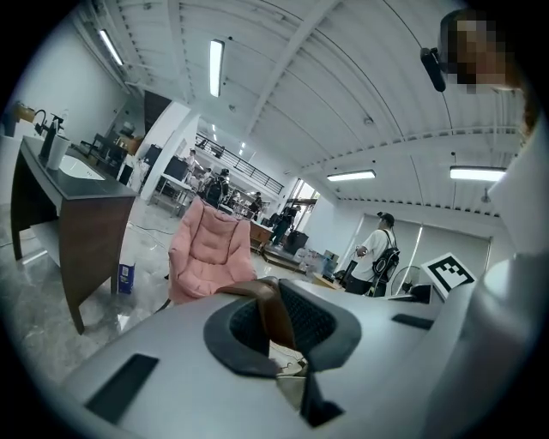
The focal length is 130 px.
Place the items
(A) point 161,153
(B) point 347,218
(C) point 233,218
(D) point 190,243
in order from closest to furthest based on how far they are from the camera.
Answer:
1. (D) point 190,243
2. (C) point 233,218
3. (A) point 161,153
4. (B) point 347,218

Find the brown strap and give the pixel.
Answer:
(273, 313)

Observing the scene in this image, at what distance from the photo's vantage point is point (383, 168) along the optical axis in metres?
1.96

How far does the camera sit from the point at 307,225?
5.11 metres

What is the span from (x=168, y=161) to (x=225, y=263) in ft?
10.81

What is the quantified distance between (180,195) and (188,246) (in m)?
2.68

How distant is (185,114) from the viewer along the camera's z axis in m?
2.51

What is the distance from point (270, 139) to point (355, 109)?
87.59 inches

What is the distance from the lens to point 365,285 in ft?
4.18

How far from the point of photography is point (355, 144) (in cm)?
188.1

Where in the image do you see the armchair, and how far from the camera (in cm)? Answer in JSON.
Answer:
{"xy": [211, 253], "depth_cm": 106.0}

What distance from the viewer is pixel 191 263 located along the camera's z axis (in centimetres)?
83.9

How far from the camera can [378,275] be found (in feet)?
3.91

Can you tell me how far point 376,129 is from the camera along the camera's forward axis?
137.5 centimetres

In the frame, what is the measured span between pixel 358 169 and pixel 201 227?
306.4 centimetres

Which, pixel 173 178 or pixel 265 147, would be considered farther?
pixel 265 147

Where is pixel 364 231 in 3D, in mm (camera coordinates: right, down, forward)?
(2722, 390, 3426)

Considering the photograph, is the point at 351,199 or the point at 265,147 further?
the point at 351,199

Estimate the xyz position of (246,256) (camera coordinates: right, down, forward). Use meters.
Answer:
(-0.237, 0.330, 1.064)
